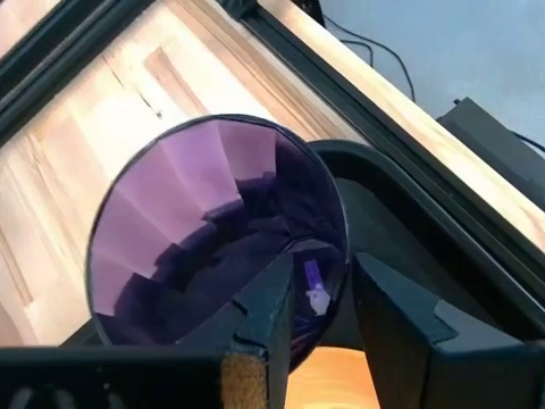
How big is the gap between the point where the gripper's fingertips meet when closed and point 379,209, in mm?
159

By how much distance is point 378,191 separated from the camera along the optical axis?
0.25m

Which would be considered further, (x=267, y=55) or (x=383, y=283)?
(x=267, y=55)

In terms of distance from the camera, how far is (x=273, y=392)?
65 mm

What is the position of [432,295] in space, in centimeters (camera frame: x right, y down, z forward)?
(3.4, 1.9, 7.6)

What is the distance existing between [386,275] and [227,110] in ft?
0.86

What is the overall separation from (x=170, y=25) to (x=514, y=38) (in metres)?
1.16

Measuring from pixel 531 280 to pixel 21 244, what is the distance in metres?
0.42

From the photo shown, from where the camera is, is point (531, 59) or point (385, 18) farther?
point (385, 18)

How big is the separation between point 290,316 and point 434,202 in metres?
0.17

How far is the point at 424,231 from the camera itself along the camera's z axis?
23.4 cm

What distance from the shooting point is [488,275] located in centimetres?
20.8

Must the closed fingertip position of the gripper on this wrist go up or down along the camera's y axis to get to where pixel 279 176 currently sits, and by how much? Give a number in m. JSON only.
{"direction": "up", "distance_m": 0.029}

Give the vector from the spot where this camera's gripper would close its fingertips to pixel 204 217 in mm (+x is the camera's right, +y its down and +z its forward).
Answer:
(-43, -14, 38)

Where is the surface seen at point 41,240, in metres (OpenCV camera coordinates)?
(-0.215, 0.034, 0.354)

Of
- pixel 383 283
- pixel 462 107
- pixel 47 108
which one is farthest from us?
pixel 462 107

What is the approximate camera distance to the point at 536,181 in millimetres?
530

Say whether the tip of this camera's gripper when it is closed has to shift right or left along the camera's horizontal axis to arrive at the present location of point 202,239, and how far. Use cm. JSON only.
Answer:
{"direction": "left", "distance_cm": 4.4}

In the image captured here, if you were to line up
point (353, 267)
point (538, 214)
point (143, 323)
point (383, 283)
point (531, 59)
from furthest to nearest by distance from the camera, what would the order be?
point (531, 59) > point (538, 214) > point (143, 323) > point (353, 267) > point (383, 283)

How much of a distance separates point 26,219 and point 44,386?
39.4 cm

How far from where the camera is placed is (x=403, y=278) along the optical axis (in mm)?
86

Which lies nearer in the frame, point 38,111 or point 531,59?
point 38,111

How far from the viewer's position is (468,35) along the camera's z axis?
3.729ft

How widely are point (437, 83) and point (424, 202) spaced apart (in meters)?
1.06

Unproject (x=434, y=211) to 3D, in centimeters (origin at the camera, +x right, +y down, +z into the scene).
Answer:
(10.2, 0.5, 22.6)

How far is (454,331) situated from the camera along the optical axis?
0.06 m

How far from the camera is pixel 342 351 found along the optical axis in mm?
213
